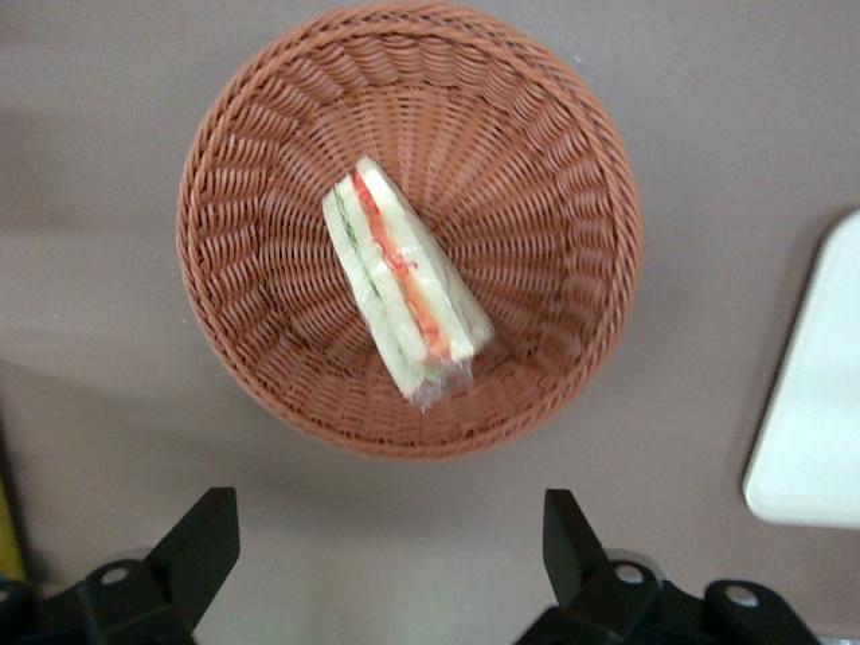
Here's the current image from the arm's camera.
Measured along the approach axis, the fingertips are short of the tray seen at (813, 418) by 24 centimeters.
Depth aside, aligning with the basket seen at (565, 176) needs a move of 10 centimeters to the right and 12 centimeters up.
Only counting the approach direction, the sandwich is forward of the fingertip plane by 14 centimeters.
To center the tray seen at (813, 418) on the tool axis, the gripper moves 32 centimeters to the right and 6 centimeters down.
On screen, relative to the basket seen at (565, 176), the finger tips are lower.
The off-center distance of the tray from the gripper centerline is 32 centimeters to the right.
